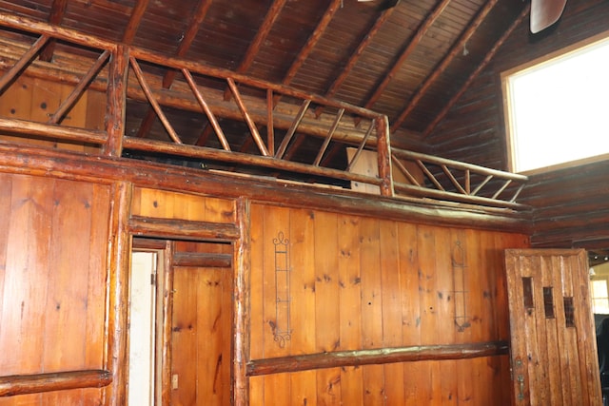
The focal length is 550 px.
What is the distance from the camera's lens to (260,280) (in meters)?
4.81

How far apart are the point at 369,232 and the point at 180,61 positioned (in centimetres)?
251

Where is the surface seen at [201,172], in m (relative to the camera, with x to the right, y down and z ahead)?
(-0.86, -0.25, 4.61)

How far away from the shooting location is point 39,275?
3799 millimetres

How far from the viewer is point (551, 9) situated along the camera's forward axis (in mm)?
4137

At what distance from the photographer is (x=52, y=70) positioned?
5.96m

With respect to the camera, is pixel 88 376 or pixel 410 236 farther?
pixel 410 236

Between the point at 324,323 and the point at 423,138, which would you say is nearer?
the point at 324,323

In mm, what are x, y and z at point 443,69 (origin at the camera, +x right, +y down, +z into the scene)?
(2078, -1986, 8266)

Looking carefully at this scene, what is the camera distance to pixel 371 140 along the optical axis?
8.09 m

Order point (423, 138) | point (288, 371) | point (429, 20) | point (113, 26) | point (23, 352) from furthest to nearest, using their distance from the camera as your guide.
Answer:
point (423, 138), point (429, 20), point (113, 26), point (288, 371), point (23, 352)

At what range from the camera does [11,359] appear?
363cm

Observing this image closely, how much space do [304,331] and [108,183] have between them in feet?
7.04

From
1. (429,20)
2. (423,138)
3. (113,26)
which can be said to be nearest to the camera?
(113,26)

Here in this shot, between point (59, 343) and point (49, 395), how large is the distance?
0.33m

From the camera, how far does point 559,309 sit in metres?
6.56

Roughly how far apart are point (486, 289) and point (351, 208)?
2.37m

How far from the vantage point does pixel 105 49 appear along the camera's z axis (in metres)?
4.47

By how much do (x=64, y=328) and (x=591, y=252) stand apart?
7.36 m

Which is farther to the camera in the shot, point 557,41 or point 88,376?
point 557,41

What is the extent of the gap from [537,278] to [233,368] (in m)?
3.97

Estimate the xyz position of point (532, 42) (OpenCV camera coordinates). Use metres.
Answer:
(3.37, -2.38, 8.20)

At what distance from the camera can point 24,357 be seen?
3672 mm
